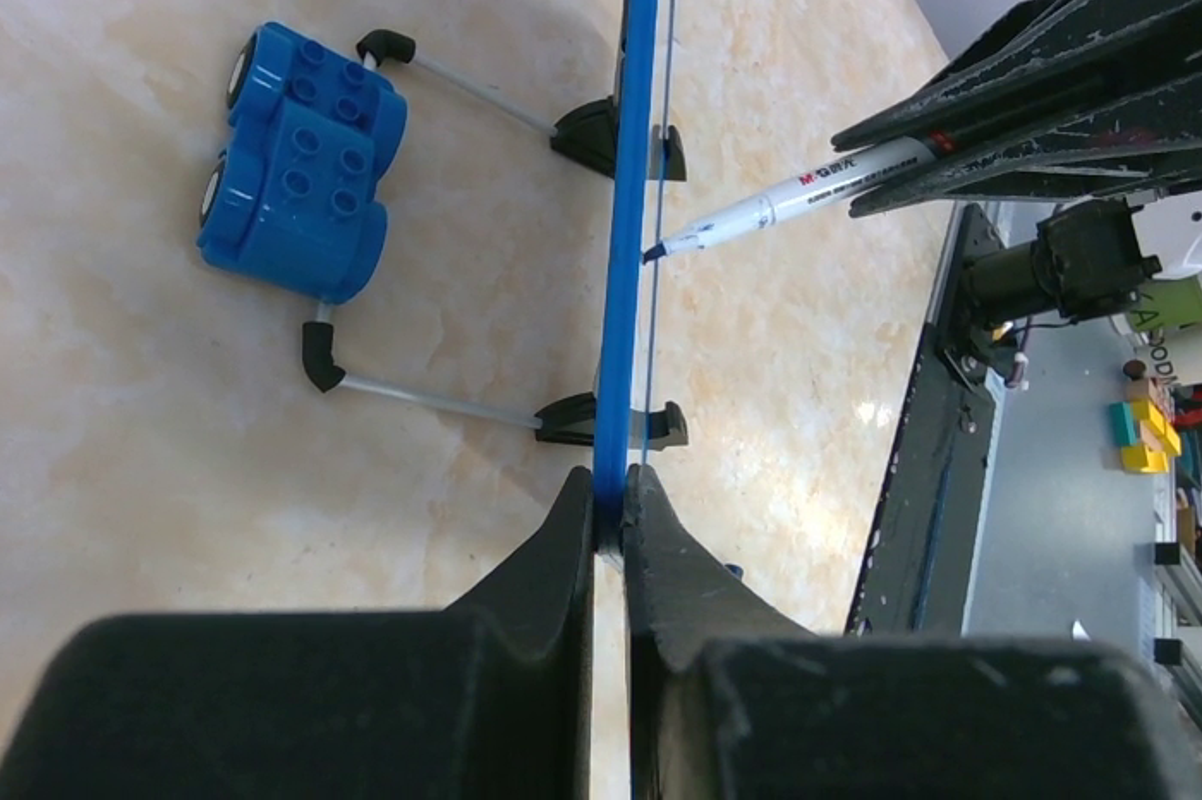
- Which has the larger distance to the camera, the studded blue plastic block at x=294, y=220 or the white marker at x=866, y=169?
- That's the studded blue plastic block.
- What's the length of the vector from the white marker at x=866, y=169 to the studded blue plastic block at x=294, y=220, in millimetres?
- Looks like 173 mm.
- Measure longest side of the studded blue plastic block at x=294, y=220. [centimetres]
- It's 8.4 cm long.
